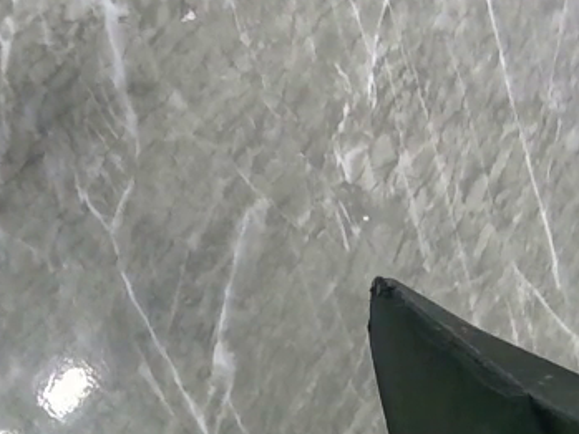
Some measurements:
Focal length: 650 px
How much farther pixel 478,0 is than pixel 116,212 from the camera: 12 cm.
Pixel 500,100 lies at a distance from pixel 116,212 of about 27 cm.
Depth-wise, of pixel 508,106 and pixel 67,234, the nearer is pixel 67,234.
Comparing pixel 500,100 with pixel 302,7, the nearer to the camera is pixel 302,7.
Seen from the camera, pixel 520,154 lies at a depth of 46 cm.
